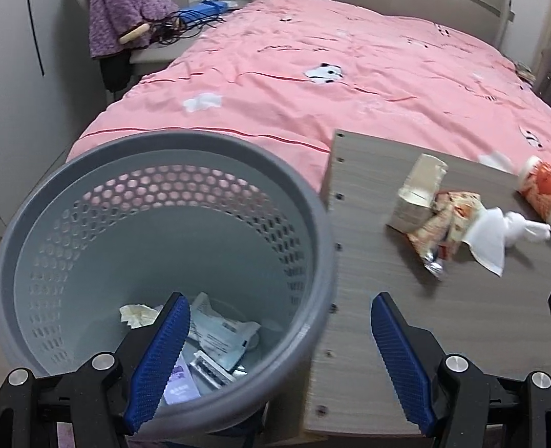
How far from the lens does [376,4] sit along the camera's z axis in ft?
5.50

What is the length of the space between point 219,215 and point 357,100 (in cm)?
40.7

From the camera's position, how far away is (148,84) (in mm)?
666

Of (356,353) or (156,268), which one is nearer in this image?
(356,353)

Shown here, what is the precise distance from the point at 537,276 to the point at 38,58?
62.02 inches

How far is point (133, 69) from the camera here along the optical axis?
42.19 inches

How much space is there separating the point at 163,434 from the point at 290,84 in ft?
2.02

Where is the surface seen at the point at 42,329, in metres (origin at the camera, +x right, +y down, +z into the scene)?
(-0.187, 0.084, 0.191)

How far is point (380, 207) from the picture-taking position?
0.27 metres

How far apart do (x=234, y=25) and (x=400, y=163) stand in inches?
41.53

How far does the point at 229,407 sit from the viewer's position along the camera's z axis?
0.439 feet

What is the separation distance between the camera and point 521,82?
1.17 metres

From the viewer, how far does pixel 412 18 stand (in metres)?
1.63

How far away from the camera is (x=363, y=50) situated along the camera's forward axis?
874mm

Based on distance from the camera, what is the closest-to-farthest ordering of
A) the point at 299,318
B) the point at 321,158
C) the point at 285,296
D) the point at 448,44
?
the point at 299,318, the point at 285,296, the point at 321,158, the point at 448,44

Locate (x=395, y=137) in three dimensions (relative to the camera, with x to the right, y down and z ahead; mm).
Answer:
(206, -149, 502)

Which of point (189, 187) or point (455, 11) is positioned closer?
point (189, 187)

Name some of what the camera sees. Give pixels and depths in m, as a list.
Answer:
- pink duvet [330,82]: 0.613 m
- grey perforated trash basket [23,256]: 0.197 m
- wood-grain table [354,355]: 0.183 m
- purple blanket [120,0]: 0.824 m
